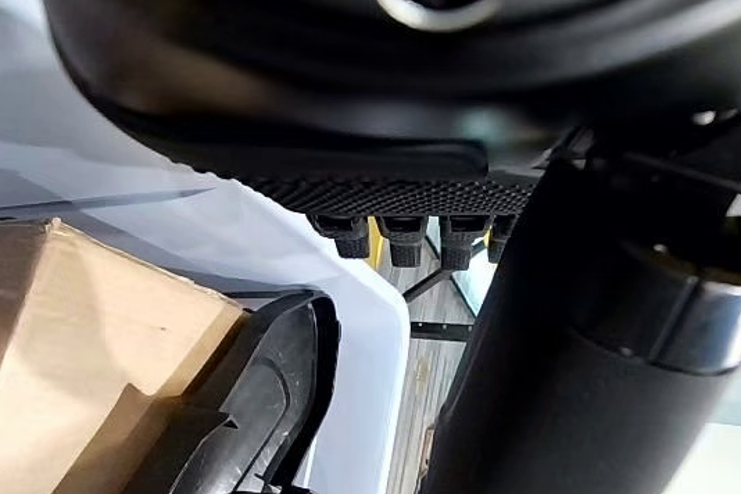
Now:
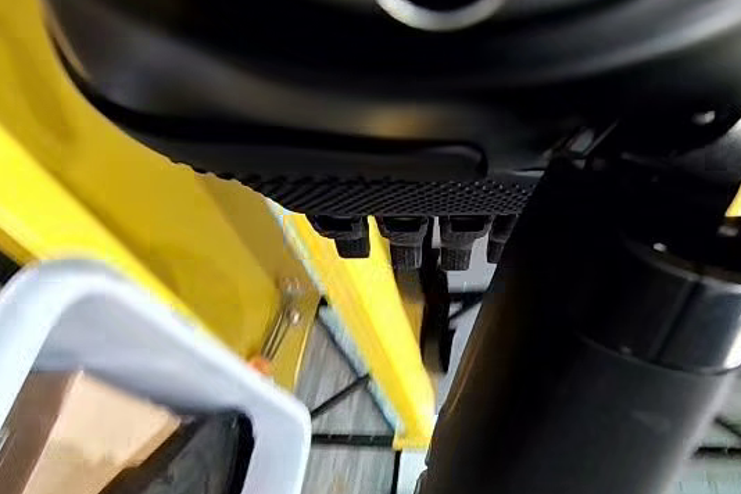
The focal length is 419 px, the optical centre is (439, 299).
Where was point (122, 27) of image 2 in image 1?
on the gripper
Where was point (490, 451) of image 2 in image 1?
on the gripper
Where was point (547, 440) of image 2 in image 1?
on the gripper
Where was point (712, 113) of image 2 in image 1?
on the gripper
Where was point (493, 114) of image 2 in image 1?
on the gripper
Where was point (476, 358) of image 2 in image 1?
on the gripper
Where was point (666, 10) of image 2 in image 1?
on the gripper
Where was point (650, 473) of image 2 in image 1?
on the gripper
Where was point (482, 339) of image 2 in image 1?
on the gripper
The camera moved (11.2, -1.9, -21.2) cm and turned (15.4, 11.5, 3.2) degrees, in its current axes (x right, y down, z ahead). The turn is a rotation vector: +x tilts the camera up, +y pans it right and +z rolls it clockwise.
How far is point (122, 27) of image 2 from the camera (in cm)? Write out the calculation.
Match in image 1: it moves with the camera, so can't triangulate
Estimated depth ≈ 4.6 cm
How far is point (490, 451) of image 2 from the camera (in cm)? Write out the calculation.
Match in image 1: it moves with the camera, so can't triangulate
Estimated depth ≈ 7.1 cm
